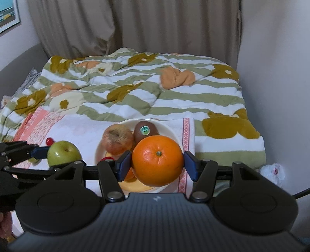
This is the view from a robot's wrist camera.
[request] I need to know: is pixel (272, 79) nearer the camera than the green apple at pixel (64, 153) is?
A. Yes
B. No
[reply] B. No
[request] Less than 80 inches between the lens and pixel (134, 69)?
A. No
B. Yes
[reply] B. Yes
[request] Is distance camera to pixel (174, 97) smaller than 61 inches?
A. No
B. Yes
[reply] B. Yes
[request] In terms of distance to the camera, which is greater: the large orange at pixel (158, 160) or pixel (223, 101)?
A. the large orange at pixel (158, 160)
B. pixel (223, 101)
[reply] B. pixel (223, 101)
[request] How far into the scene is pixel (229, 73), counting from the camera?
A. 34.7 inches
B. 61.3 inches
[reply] A. 34.7 inches
